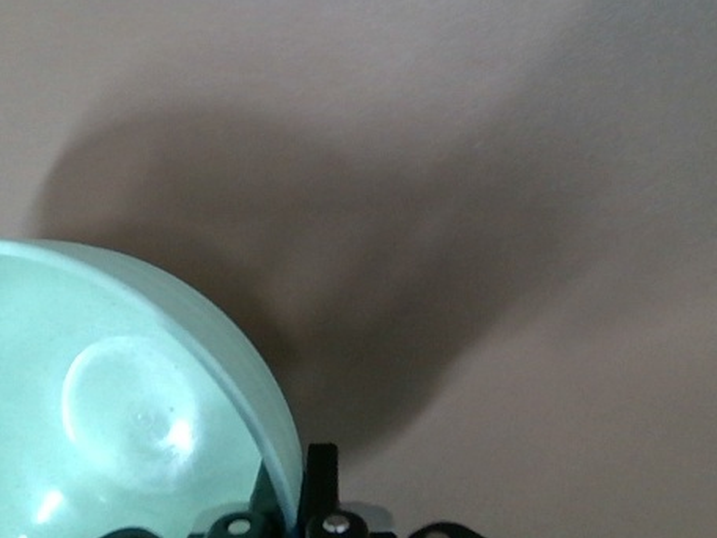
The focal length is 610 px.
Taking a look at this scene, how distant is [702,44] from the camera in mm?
146

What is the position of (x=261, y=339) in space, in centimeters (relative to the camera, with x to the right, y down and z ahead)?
(-3.0, 2.1, 18.7)

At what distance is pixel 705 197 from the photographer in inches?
6.26

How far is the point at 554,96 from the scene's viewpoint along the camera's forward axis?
0.155 meters

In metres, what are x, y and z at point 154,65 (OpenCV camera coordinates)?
(-0.056, -0.056, 0.163)

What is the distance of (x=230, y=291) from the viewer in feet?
0.605

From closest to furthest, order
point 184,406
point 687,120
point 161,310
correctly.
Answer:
1. point 161,310
2. point 687,120
3. point 184,406

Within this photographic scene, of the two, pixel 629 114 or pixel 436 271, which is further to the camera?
pixel 436 271

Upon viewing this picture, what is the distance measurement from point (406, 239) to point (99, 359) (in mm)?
97

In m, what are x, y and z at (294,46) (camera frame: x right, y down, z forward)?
(-0.017, -0.058, 0.157)

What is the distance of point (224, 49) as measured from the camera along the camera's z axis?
16.0cm

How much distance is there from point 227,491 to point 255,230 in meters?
0.080

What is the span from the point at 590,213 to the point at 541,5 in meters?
0.055

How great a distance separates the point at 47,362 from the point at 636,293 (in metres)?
0.170

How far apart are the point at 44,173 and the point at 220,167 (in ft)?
0.181

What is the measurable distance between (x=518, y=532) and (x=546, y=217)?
0.107m

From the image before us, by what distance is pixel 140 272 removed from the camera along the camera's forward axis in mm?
142

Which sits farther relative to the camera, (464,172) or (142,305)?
(464,172)

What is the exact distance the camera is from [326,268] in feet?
0.587

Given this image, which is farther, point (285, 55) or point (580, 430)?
point (580, 430)

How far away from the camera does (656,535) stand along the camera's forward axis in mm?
197

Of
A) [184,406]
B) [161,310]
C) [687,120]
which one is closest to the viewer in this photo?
[161,310]

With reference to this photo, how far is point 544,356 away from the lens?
18.0 centimetres
